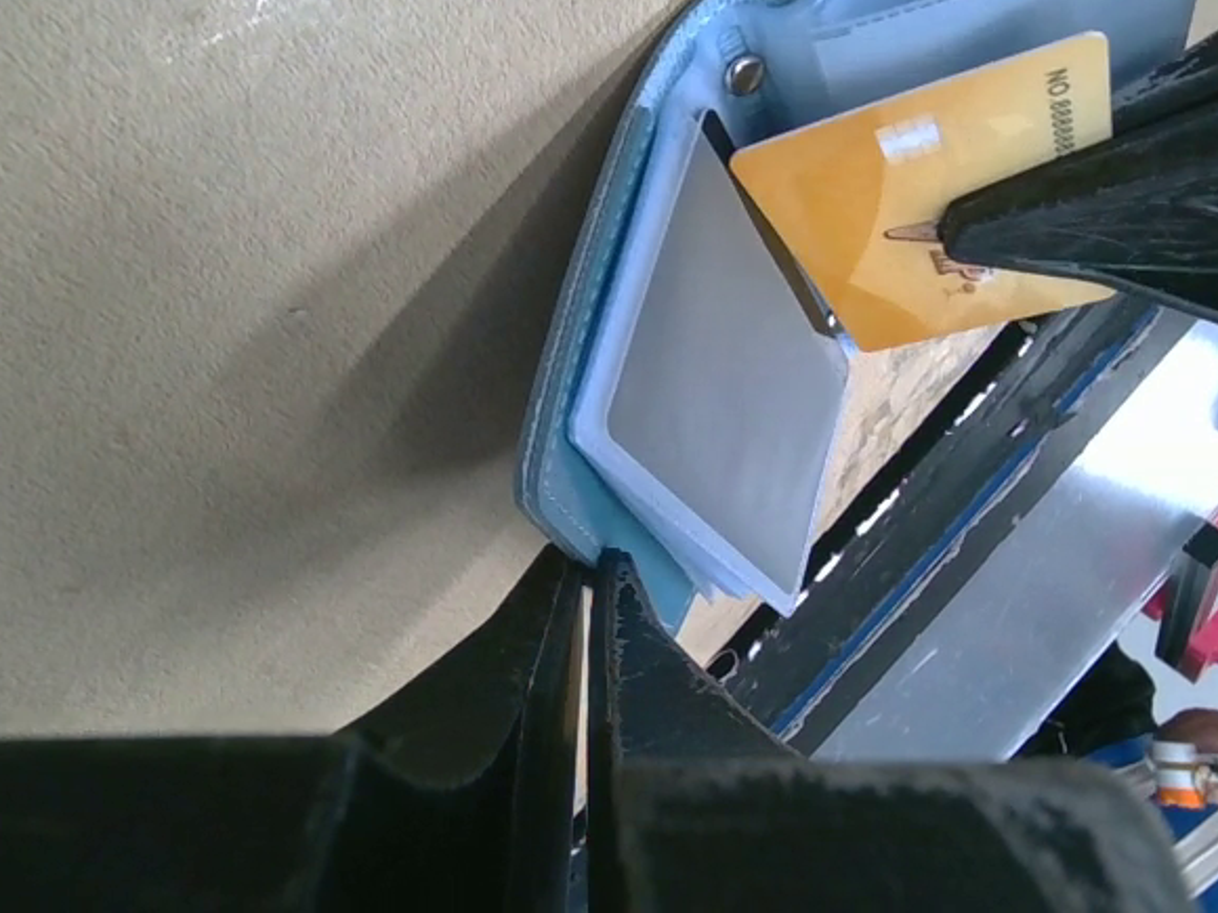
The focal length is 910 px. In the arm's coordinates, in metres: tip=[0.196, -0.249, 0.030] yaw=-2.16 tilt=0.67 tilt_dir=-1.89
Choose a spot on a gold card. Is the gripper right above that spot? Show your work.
Gold card: at (855, 179)
Where the gripper would land: (508, 481)
Error right in the picture ≈ 0.058 m
Error up in the picture ≈ 0.051 m
Picture right, in the arm's axes = (cos(yaw), sin(yaw)) = (cos(-2.16), sin(-2.16)) = (-0.556, -0.831)
Picture up, in the arm's axes = (-sin(yaw), cos(yaw)) = (0.831, -0.556)
Move = error right × picture right + error up × picture up = 0.058 × (-0.556, -0.831) + 0.051 × (0.831, -0.556) = (0.010, -0.077) m
Goal = tip + move = (0.196, -0.249) + (0.010, -0.077) = (0.206, -0.326) m
Length of the move = √(0.010² + (-0.077)²) = 0.078 m
Lined up (within 0.02 m)? 0.078 ≥ 0.02, so no
